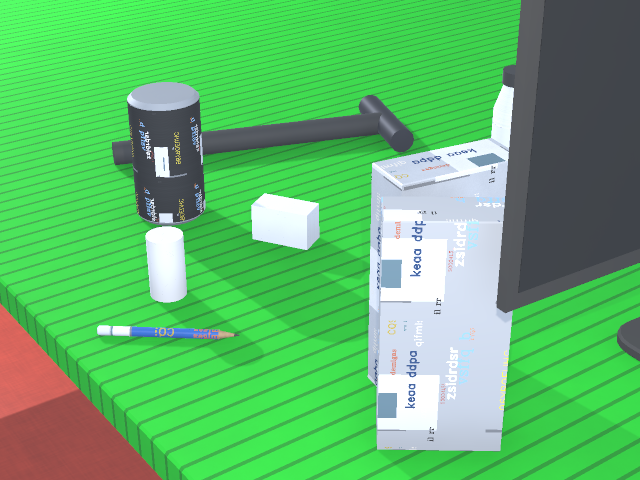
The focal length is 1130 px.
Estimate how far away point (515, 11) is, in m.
1.69
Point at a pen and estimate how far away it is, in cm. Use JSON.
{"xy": [163, 332], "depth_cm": 88.7}
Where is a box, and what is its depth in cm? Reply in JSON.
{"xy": [441, 325], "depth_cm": 71.8}
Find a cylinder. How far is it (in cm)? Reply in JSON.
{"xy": [166, 264], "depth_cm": 92.3}
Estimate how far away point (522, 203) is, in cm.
63.6
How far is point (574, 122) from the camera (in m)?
0.63
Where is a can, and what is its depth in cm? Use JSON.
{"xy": [167, 152], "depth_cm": 102.6}
